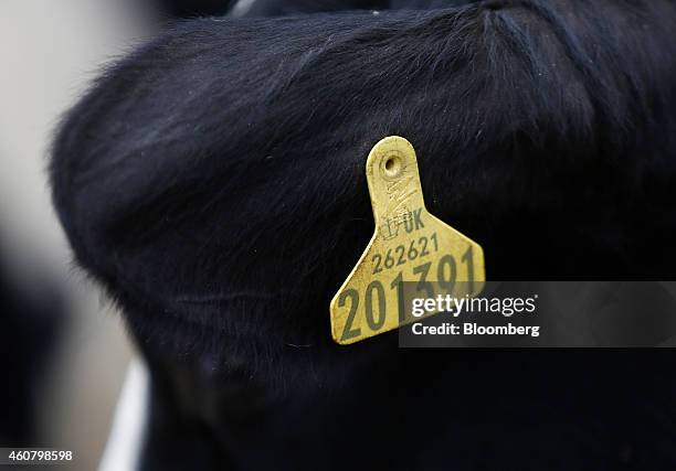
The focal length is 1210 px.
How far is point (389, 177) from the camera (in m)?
0.424
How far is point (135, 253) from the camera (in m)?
0.418
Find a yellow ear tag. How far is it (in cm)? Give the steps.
Position in the image: (401, 250)
Edges: (381, 332), (412, 147)
Size in pixels = sqrt((412 - 381)^2 + (332 - 147)^2) = 188 px
Physical size ≈ 6.7 cm
Distance from the camera = focal length * physical size / size in pixels = 1210 * 6.7 / 188 = 43.1 cm
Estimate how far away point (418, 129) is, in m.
0.428
